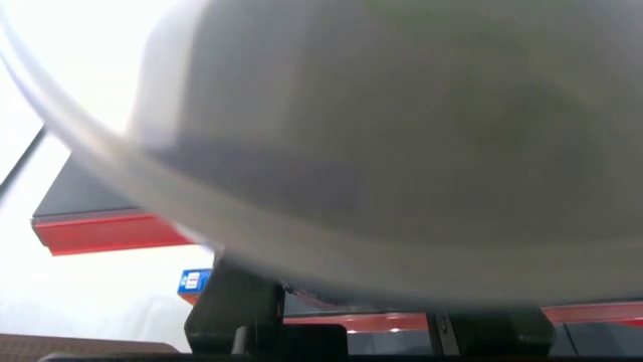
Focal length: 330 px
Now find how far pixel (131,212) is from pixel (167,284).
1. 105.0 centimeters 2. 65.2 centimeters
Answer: 1
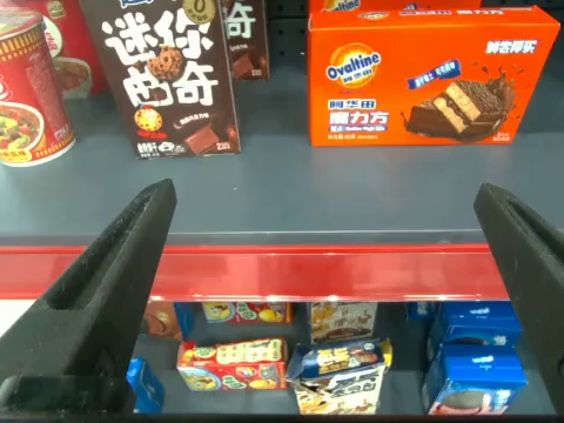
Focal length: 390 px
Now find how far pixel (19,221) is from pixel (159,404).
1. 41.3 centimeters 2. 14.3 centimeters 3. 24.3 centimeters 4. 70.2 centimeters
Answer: 1
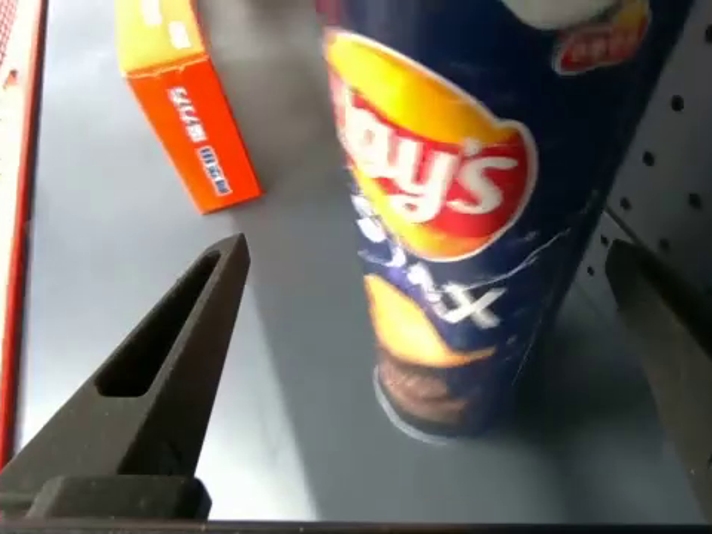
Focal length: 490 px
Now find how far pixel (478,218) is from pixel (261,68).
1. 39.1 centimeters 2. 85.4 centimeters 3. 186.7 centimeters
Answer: 1
